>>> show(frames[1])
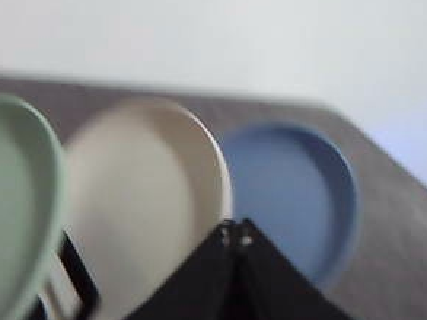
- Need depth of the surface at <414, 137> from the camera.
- 59.0 inches
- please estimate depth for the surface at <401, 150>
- 59.0 inches
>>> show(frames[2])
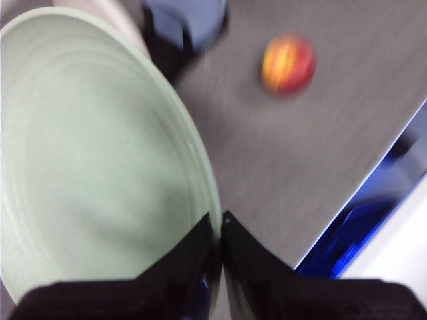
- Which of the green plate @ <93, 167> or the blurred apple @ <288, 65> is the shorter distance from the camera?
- the green plate
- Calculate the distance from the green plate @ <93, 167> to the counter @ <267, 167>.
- 11.9 inches
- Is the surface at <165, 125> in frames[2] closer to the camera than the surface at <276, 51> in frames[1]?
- yes
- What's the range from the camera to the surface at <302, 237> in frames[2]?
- 16.0 inches
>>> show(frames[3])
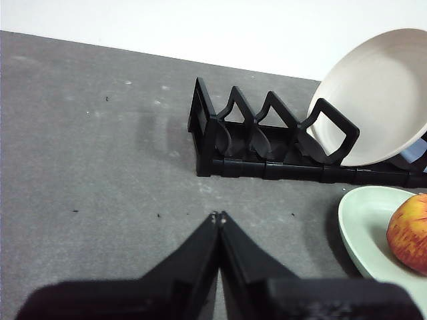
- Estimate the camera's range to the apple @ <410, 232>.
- 10.8 inches
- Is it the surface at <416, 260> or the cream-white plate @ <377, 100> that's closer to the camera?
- the surface at <416, 260>
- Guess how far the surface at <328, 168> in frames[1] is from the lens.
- 24.1 inches
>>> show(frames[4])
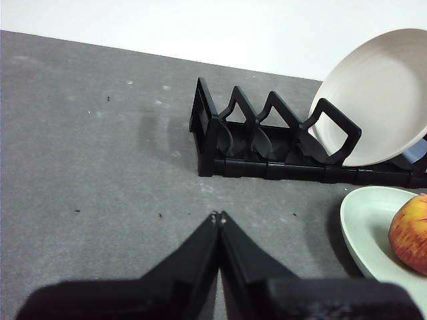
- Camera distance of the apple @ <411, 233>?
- 10.8 inches
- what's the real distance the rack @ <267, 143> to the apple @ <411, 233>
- 7.4 inches
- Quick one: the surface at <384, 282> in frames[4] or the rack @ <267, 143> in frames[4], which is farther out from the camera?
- the rack @ <267, 143> in frames[4]
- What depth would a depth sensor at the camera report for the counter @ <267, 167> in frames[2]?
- 17.4 inches
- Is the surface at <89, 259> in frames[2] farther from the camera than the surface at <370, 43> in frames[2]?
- no
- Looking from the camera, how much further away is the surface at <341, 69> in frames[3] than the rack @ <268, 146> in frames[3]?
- 3.3 inches
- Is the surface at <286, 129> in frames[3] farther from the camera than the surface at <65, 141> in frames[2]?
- yes
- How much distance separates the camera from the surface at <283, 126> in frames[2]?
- 18.0 inches
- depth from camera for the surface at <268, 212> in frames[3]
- 12.9 inches
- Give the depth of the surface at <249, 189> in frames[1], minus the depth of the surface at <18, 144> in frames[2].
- 17.8 inches
